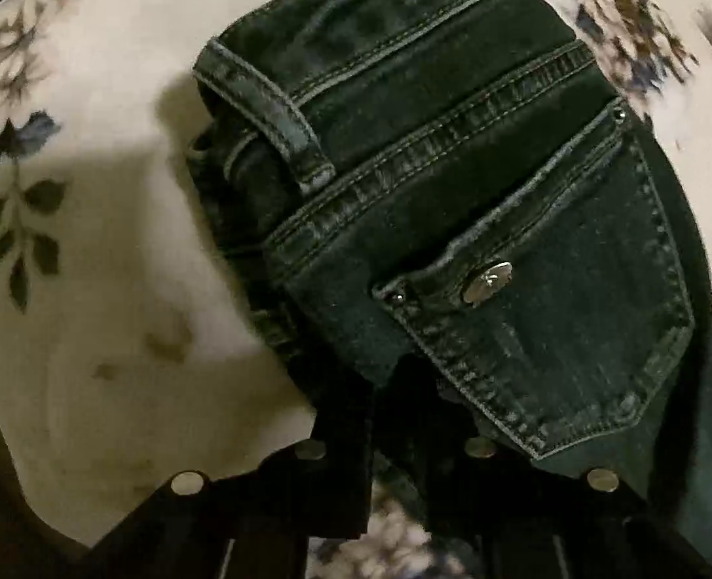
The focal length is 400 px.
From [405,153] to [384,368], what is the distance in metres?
0.064

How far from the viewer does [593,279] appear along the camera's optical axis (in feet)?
0.422

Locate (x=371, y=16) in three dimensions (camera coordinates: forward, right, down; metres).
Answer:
(0.103, 0.003, -0.083)

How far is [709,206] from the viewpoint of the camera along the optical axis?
0.199 meters

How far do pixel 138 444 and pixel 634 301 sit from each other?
0.688ft

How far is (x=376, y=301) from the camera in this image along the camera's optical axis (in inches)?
4.59

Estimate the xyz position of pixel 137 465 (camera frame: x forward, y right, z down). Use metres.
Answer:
(0.137, -0.091, 0.073)

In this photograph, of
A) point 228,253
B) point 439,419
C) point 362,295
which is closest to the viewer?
point 439,419

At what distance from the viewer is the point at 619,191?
0.124m

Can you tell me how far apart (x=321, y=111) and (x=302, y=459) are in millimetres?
89

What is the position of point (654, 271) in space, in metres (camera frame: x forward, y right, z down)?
(0.136, 0.125, -0.006)

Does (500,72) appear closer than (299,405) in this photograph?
Yes

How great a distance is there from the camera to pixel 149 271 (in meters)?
0.141

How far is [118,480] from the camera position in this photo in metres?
0.135

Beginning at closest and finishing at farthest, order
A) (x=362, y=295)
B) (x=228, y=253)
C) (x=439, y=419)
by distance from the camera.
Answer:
1. (x=439, y=419)
2. (x=362, y=295)
3. (x=228, y=253)

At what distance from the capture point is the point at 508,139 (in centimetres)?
11.2

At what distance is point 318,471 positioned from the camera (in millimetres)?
77

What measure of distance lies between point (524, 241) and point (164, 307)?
0.131 m

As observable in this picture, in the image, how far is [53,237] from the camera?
131 mm

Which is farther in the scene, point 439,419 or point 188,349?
point 188,349

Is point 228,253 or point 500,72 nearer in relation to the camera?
point 500,72

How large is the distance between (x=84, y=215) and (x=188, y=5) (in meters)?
0.104

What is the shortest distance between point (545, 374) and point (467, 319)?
0.040 meters
